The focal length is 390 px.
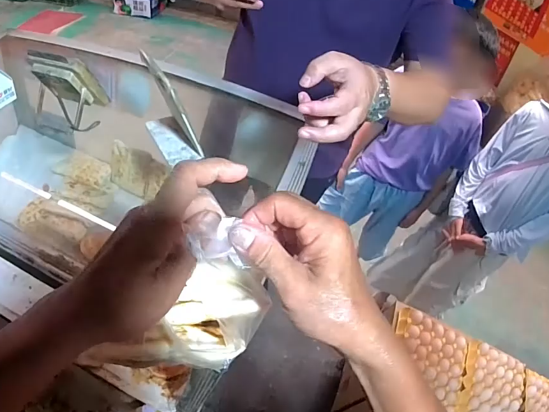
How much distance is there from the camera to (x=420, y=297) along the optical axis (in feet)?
4.450

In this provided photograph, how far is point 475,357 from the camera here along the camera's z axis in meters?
1.054

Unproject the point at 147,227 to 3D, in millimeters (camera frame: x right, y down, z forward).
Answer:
(-78, 13, 234)

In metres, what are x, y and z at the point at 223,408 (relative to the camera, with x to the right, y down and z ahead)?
(-0.175, 0.805, 1.415)

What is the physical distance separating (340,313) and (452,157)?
1054 millimetres

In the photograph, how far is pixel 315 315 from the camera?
26.2 centimetres

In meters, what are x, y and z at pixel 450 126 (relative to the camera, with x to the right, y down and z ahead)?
(0.535, -0.240, 1.076)

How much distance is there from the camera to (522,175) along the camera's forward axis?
972mm

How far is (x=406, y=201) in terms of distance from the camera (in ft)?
4.232

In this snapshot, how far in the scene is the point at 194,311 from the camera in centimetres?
32.4

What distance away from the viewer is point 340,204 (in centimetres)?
142.4

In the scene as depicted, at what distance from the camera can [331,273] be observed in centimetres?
26.4

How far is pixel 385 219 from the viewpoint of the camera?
1.388m
